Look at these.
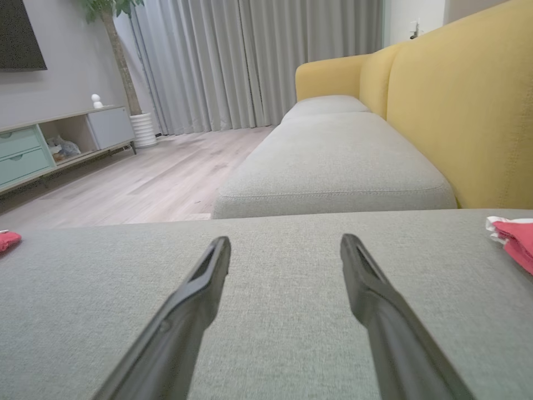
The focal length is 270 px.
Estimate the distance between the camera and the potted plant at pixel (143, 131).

10.7 ft

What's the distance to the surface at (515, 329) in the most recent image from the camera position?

0.6 ft

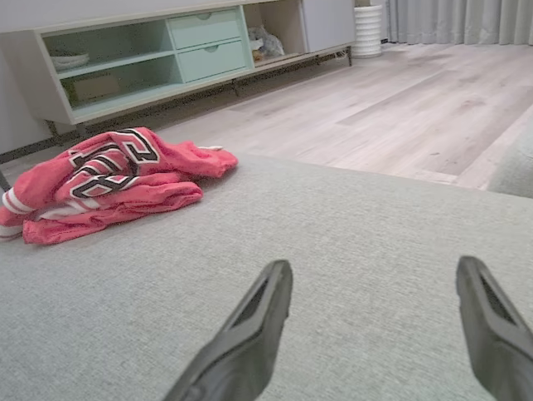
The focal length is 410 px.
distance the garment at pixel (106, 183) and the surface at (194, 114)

6.7 ft

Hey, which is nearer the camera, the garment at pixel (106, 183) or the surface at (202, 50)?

the garment at pixel (106, 183)

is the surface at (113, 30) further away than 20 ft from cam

no

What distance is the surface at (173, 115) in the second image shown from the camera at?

7.9 ft

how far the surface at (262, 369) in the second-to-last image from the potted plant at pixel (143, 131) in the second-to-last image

11.5 ft

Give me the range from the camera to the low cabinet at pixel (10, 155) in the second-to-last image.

6.1 ft

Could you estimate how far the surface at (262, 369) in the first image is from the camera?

0.6 ft

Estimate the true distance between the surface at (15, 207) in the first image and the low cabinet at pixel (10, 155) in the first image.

1.1 ft

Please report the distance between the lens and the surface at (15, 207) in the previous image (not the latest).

6.3 ft

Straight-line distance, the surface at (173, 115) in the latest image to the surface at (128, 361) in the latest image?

7.4 ft

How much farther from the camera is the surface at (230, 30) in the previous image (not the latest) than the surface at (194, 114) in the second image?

3.3 ft

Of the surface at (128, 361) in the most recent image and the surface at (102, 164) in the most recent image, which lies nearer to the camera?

the surface at (128, 361) in the most recent image

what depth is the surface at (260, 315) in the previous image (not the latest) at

0.8 ft

